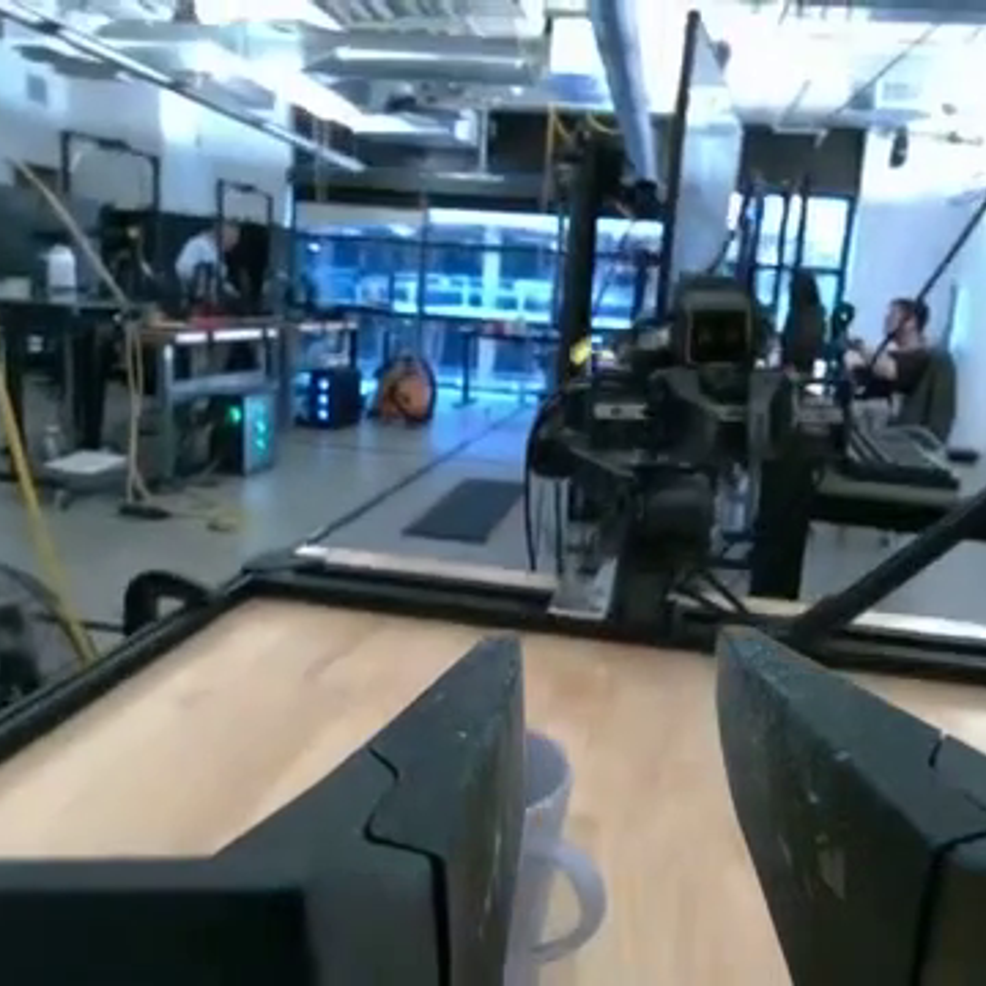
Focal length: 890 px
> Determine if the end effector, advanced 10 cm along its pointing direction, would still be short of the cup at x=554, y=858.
yep
